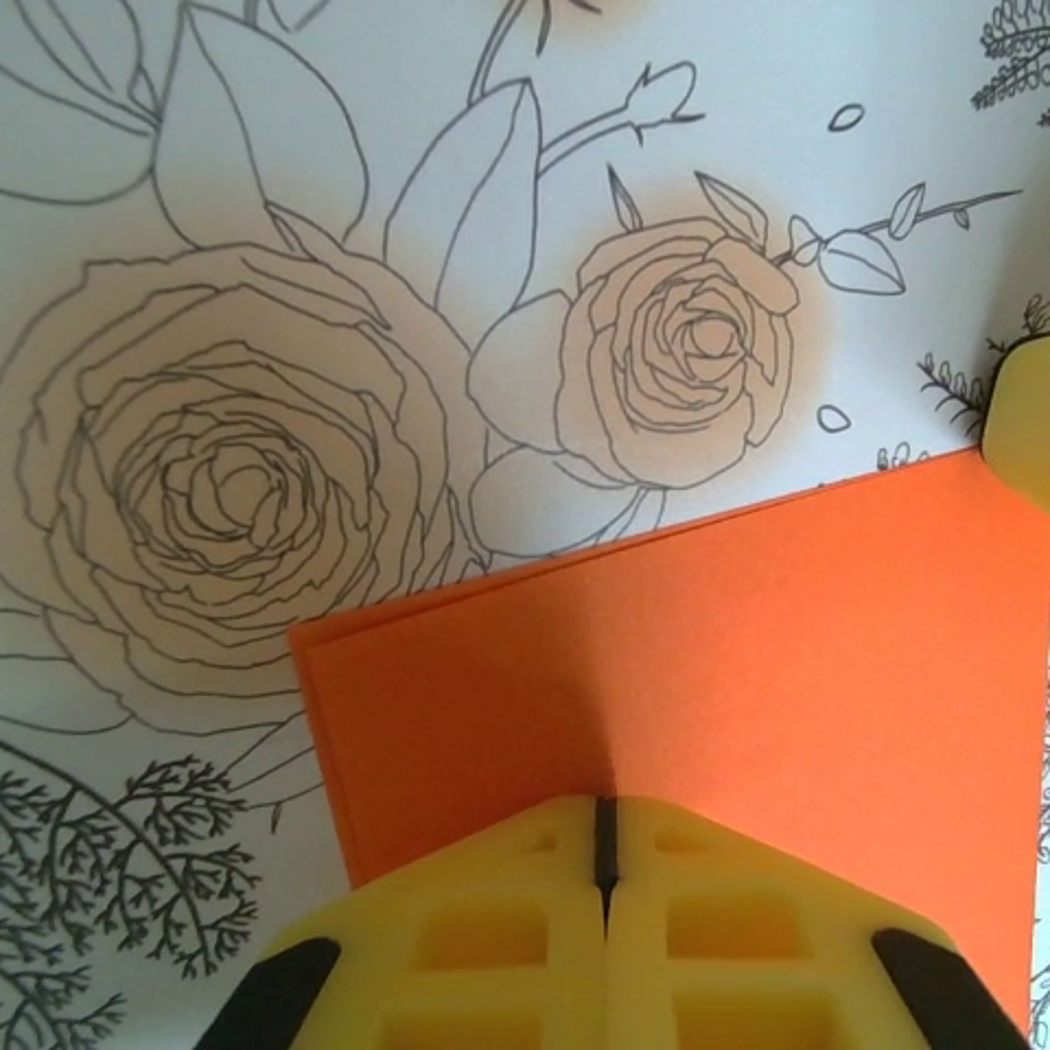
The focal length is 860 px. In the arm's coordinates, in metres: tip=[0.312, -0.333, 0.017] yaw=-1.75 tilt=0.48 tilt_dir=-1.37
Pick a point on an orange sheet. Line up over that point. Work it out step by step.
Orange sheet: at (808, 668)
Going straight down, the gripper lands at: (599, 830)
Error right in the image ≈ 0.027 m
Error up in the image ≈ 0.015 m
Image right, in the arm's axes = (cos(yaw), sin(yaw)) = (cos(-1.75), sin(-1.75)) = (-0.178, -0.984)
Image up, in the arm's axes = (-sin(yaw), cos(yaw)) = (0.984, -0.178)
Move = error right * image right + error up * image up = 0.027 * (-0.178, -0.984) + 0.015 * (0.984, -0.178) = (0.010, -0.029) m
Target = tip + move = (0.312, -0.333) + (0.010, -0.029) = (0.322, -0.362) m
Distance to move = sqrt(0.010^2 + (-0.029)^2) = 0.031 m
Lined up to begin with (within 0.02 m)? 0.031 >= 0.02, so no
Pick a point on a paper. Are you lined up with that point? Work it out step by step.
Paper: at (191, 421)
Going straight down, the gripper lands at: (599, 830)
Error right in the image ≈ -0.034 m
Error up in the image ≈ 0.050 m
Image right, in the arm's axes = (cos(yaw), sin(yaw)) = (cos(-1.75), sin(-1.75)) = (-0.178, -0.984)
Image up, in the arm's axes = (-sin(yaw), cos(yaw)) = (0.984, -0.178)
Move = error right * image right + error up * image up = -0.034 * (-0.178, -0.984) + 0.050 * (0.984, -0.178) = (0.055, 0.025) m
Target = tip + move = (0.312, -0.333) + (0.055, 0.025) = (0.367, -0.308) m
Distance to move = sqrt(0.055^2 + 0.025^2) = 0.060 m
Lined up (within 0.02 m)? 0.060 >= 0.02, so no
